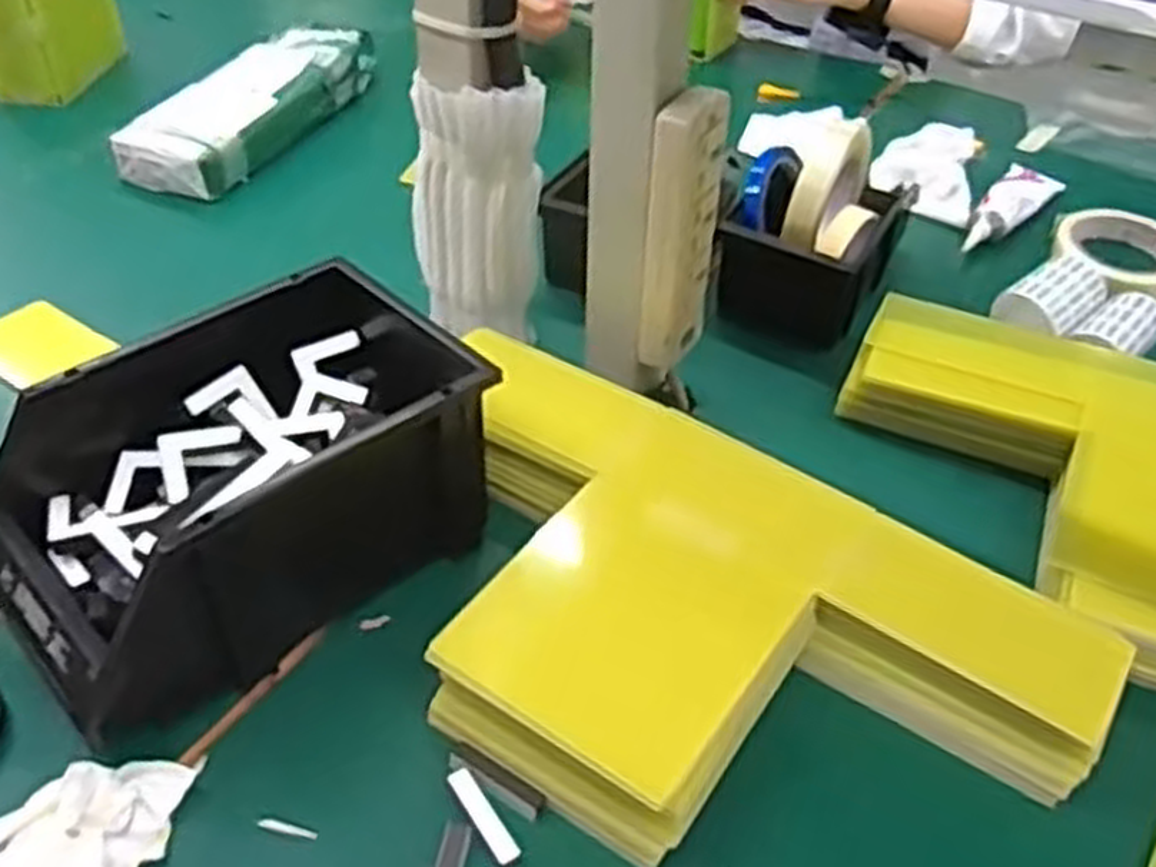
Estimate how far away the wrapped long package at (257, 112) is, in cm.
102.4
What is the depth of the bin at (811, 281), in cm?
79.2
